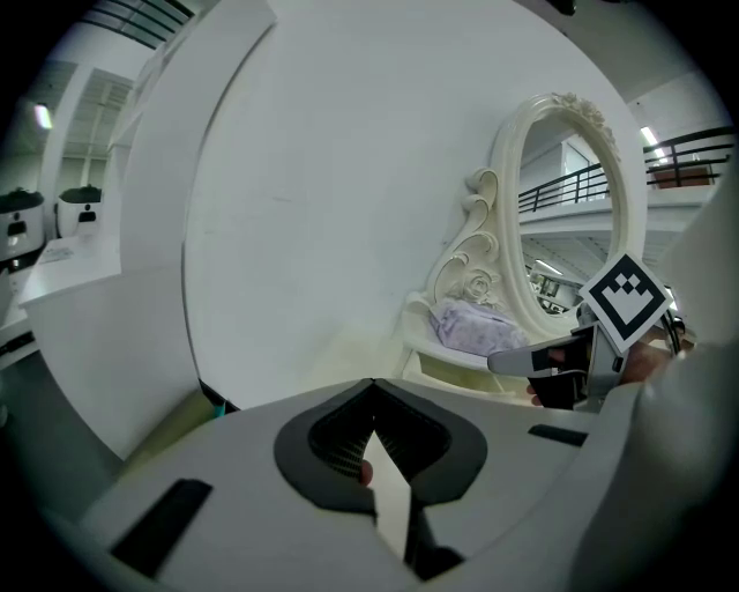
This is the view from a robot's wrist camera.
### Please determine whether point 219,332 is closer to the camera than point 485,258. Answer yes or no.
No

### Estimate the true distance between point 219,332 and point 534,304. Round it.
Around 94 centimeters

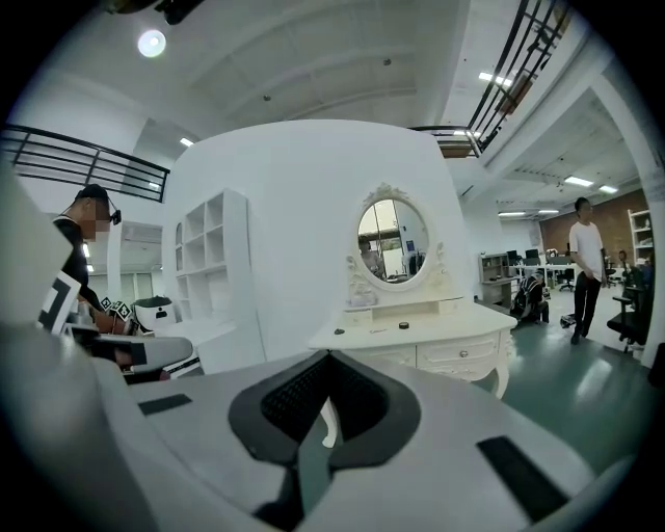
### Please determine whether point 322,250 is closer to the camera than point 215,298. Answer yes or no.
Yes

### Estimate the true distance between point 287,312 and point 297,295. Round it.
Around 17 centimeters

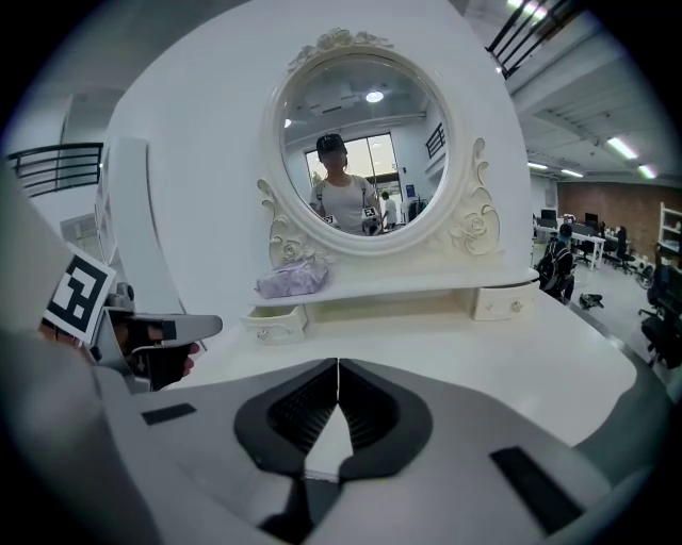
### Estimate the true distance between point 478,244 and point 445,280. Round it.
Around 17 centimeters

